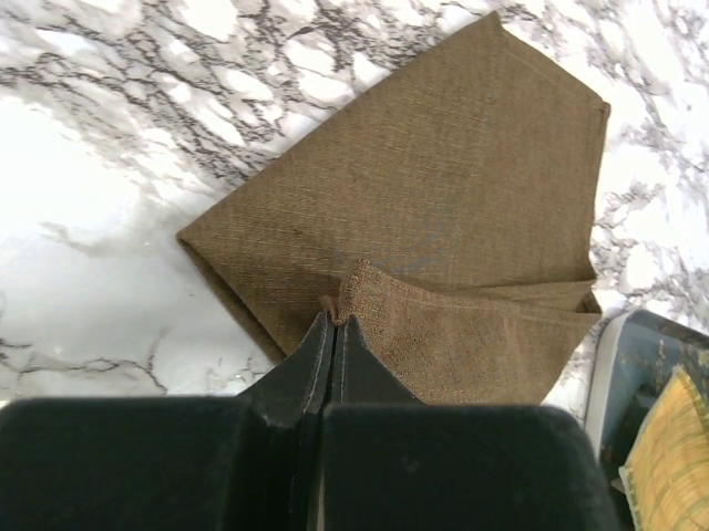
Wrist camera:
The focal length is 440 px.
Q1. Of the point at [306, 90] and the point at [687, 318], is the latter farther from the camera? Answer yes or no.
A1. Yes.

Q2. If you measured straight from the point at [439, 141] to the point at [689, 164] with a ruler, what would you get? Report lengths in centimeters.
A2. 39.7 cm.

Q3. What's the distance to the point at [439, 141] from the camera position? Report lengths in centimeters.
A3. 24.3 cm.

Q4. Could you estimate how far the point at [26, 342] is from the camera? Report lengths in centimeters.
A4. 14.9 cm.

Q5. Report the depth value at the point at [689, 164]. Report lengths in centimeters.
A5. 47.3 cm.

